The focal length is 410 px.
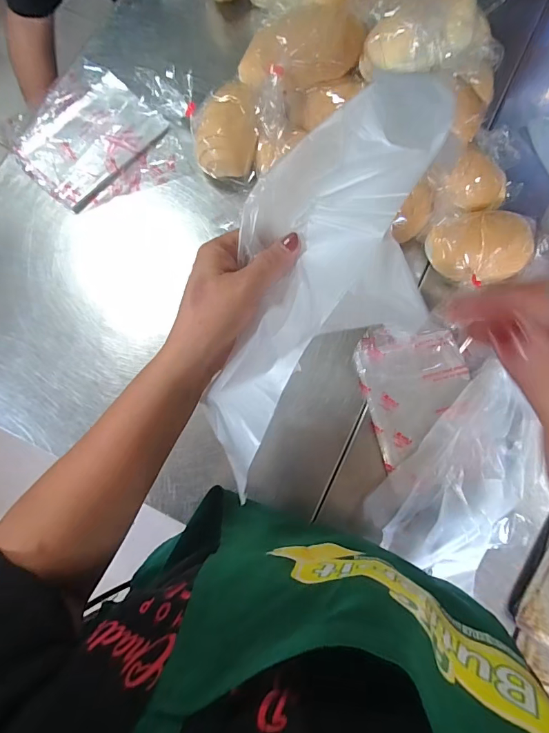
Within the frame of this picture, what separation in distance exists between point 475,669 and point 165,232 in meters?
0.571

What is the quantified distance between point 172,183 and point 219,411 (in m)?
0.432

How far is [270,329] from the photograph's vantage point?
0.280 metres

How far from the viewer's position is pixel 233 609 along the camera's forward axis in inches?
8.37

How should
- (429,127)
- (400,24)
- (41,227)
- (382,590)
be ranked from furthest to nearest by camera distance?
(41,227) → (400,24) → (429,127) → (382,590)

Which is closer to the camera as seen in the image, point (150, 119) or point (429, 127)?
point (429, 127)

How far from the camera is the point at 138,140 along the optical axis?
0.575 meters

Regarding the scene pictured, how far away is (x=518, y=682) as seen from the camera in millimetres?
216

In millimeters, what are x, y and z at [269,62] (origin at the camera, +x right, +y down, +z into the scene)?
(-6, -381, 510)

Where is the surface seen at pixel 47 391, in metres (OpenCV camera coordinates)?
(-0.289, 0.032, 0.518)

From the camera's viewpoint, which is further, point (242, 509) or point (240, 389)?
point (242, 509)

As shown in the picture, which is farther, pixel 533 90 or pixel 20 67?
pixel 20 67

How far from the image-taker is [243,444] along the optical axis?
28.1 cm

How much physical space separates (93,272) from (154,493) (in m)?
0.310

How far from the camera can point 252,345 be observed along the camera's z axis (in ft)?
0.939

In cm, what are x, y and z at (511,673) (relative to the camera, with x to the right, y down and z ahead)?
(12.9, 16.7, 22.1)

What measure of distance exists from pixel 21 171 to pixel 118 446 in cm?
50.4

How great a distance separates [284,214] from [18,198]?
475 millimetres

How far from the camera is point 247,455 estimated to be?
10.95 inches

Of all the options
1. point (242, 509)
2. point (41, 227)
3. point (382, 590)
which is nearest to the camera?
point (382, 590)

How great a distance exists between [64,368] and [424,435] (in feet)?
1.521

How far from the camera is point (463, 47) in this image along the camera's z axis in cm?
43.6

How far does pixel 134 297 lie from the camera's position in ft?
1.825
